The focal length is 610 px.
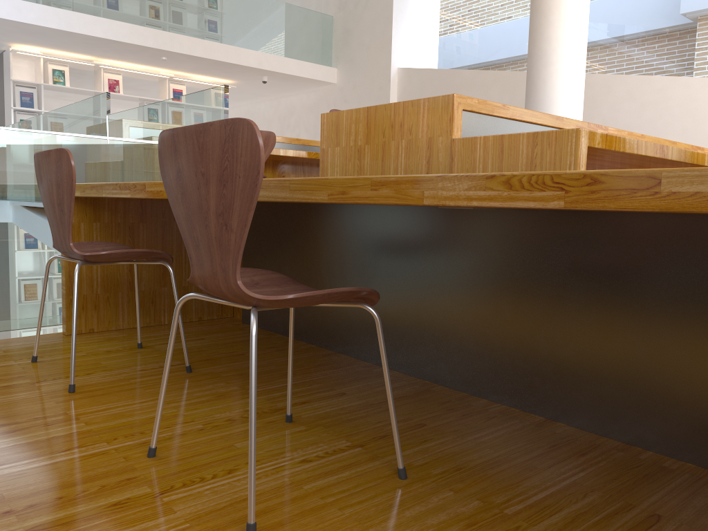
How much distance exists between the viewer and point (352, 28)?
874cm

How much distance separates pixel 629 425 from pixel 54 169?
1696mm

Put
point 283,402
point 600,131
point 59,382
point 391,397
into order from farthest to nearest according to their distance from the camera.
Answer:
point 600,131, point 59,382, point 283,402, point 391,397

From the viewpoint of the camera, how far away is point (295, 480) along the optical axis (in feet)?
4.04

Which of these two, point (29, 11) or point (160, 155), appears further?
point (29, 11)

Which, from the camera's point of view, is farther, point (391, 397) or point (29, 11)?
point (29, 11)

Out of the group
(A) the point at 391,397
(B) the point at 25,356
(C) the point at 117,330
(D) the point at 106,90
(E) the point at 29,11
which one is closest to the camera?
(A) the point at 391,397

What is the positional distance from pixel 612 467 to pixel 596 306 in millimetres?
386

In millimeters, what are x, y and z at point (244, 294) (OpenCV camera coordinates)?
(-194, 51, 1087)

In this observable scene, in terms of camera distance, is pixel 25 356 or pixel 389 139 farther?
pixel 389 139

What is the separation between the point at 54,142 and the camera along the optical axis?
2.42 metres

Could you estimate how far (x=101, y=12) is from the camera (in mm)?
6925

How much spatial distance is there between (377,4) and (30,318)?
7.18m

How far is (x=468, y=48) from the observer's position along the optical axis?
25.1ft

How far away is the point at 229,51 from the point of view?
7.88 metres

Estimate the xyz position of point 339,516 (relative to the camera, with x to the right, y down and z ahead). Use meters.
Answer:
(-0.03, 0.45, 1.10)

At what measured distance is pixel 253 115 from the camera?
11.0m

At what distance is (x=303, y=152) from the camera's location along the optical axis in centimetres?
464

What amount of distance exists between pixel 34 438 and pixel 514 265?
128 centimetres

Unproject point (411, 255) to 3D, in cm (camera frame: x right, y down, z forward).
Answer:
(19, -3, 199)

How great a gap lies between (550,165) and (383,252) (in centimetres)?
61

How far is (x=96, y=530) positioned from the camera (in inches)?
40.4

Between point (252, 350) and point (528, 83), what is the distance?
13.8 ft
